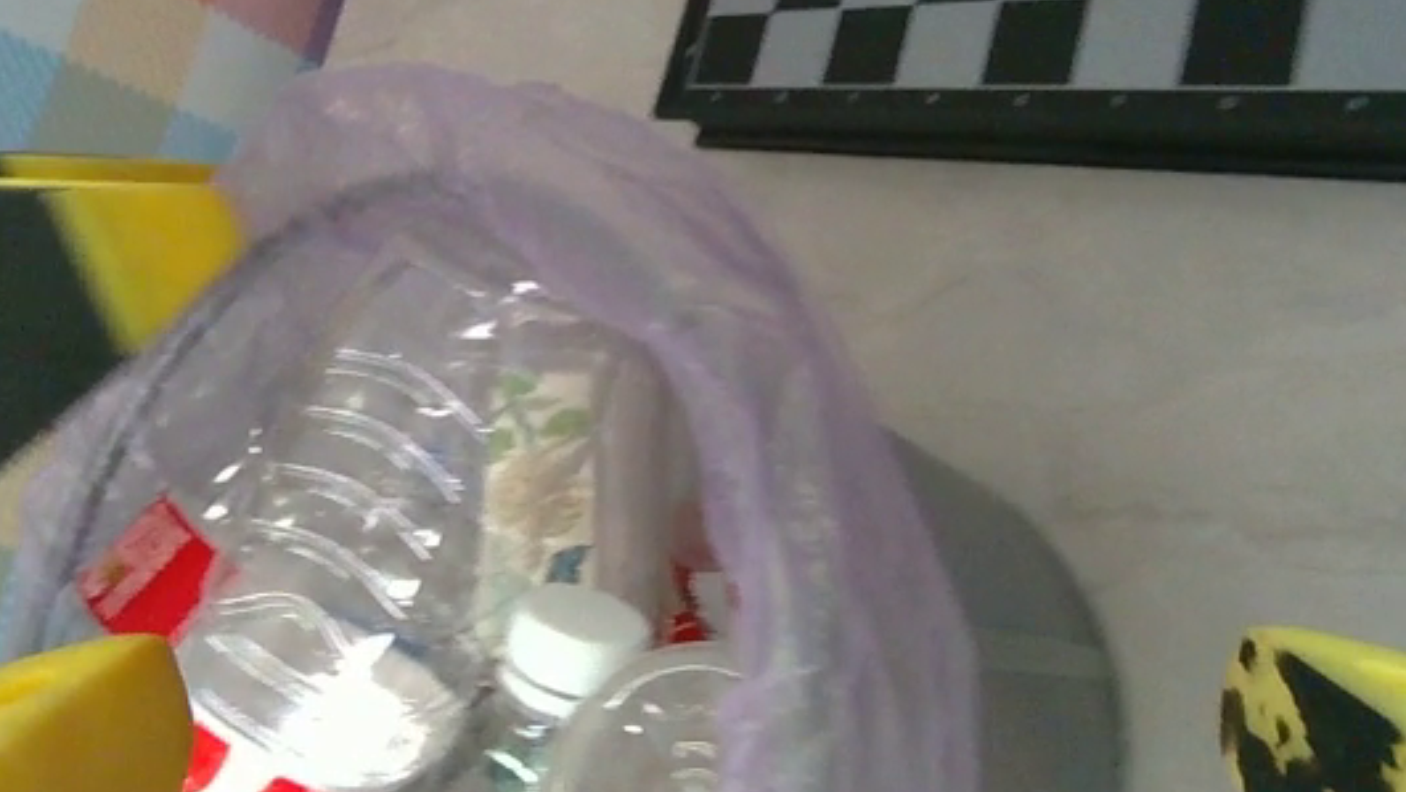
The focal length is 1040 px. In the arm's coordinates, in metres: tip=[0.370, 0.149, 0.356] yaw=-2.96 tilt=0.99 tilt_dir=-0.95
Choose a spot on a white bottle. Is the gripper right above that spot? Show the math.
White bottle: pixel (552, 668)
Spot straight below the gripper: (1237, 713)
Gap right in the image ~ -0.105 m
Gap up in the image ~ 0.010 m
Image right, in the arm's axes = (cos(yaw), sin(yaw)) = (cos(-2.96), sin(-2.96)) = (-0.984, -0.181)
Image up, in the arm's axes = (-sin(yaw), cos(yaw)) = (0.181, -0.984)
Move = gap right * image right + gap up * image up = -0.105 * (-0.984, -0.181) + 0.010 * (0.181, -0.984) = (0.105, 0.009) m
Goal = tip + move = (0.370, 0.149) + (0.105, 0.009) = (0.475, 0.158) m
Distance to move = sqrt(0.105**2 + 0.009**2) = 0.105 m
Lined up (within 0.02 m)? 0.105 >= 0.02, so no
